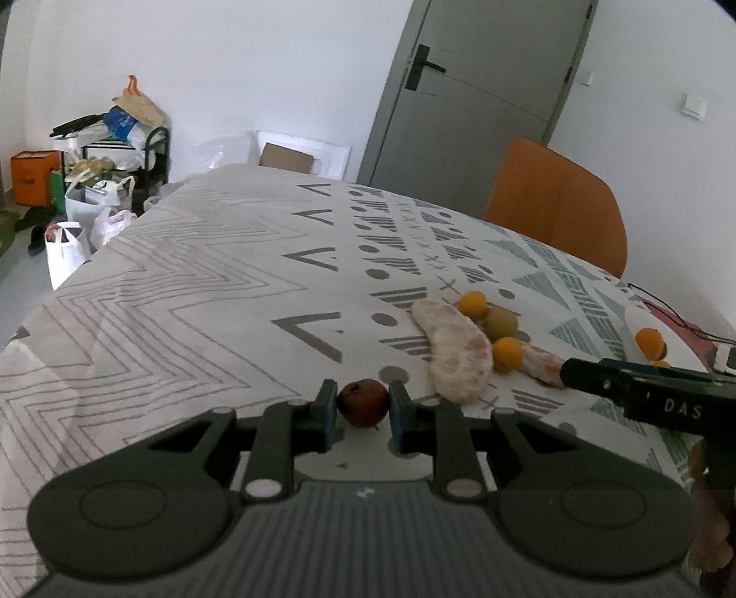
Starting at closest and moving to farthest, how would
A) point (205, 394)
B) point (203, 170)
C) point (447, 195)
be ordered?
point (205, 394), point (203, 170), point (447, 195)

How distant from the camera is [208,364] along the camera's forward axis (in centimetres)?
16.3

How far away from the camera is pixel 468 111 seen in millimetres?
1388

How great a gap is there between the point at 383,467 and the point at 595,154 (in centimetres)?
157.1

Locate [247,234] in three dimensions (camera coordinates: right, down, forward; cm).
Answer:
(-10.0, -6.1, 27.3)

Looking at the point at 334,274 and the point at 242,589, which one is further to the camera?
the point at 334,274

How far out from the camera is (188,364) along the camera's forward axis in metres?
0.159

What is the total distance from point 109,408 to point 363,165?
1.610 m

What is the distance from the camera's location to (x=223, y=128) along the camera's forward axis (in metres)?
1.391

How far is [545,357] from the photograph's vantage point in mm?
224

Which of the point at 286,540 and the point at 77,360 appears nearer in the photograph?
the point at 286,540

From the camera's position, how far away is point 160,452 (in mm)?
64

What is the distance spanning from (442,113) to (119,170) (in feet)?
5.109

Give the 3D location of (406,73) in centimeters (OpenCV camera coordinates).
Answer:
(18.4, -105.5, 127.6)

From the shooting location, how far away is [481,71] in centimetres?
126.1

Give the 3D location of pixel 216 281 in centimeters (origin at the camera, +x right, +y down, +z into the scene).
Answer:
(-10.0, -1.7, 21.5)

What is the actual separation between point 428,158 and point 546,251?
1245 millimetres

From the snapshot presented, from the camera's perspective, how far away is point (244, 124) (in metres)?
1.396

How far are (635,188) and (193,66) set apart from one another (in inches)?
77.43

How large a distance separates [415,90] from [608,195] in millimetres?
1019

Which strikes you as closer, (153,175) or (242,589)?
(242,589)

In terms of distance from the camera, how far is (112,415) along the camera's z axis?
122 millimetres

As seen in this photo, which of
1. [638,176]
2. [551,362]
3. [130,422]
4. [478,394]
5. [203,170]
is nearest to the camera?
[130,422]
